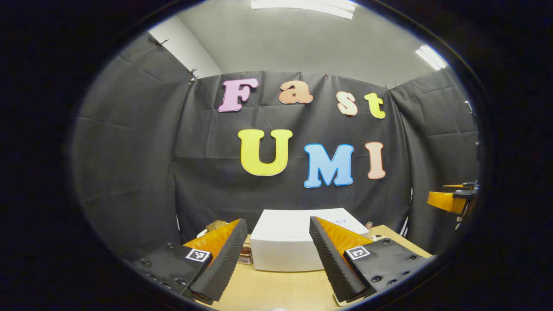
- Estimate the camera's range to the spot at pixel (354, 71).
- approx. 1503 mm
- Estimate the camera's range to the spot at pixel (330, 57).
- approx. 1414 mm
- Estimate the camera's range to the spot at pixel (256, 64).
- approx. 1768 mm
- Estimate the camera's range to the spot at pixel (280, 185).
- approx. 822 mm
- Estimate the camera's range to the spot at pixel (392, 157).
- approx. 824 mm
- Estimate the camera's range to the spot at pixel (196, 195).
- approx. 773 mm
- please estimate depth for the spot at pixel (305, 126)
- approx. 896 mm
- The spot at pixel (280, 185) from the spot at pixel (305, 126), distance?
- approx. 472 mm
